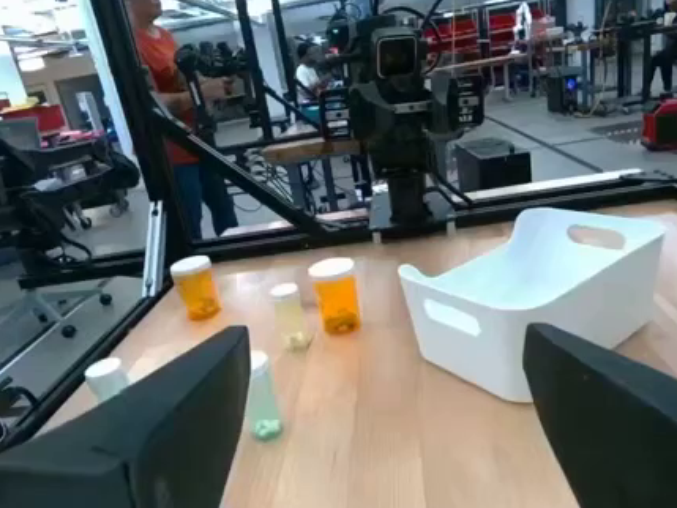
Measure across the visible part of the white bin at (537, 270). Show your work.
Actual size ≈ 20.8 cm
Edges: (421, 353), (661, 247)
Size in pixels = √((661 - 421)² + (353 - 247)²) = 262 px
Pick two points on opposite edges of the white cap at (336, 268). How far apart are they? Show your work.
Actual size ≈ 4.4 cm
Edges: (310, 268), (352, 268)
Size in pixels = 352 - 310 = 42 px
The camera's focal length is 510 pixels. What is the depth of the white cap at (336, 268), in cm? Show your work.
Distance from the camera = focal length × actual size / size in pixels = 510 × 4.4 / 42 = 53.4 cm
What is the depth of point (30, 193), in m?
0.79
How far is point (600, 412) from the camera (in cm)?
8.3
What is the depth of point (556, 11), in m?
4.76
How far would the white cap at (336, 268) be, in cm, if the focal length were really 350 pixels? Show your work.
Distance from the camera = focal length × actual size / size in pixels = 350 × 4.4 / 42 = 36.7 cm
